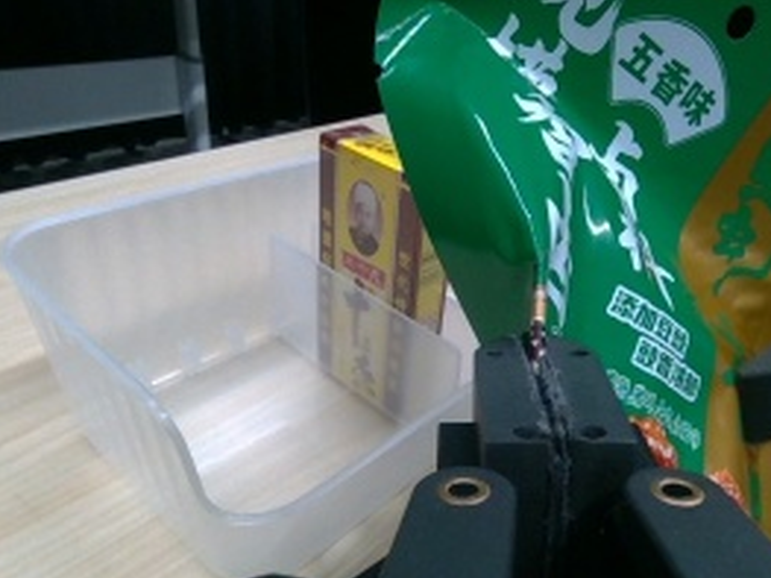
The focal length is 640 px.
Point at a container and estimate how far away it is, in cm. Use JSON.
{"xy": [171, 283], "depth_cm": 29.2}
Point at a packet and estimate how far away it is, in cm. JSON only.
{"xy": [646, 139], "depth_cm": 15.8}
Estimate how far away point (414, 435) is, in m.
0.242
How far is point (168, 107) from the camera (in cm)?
164.7
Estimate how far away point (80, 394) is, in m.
0.239
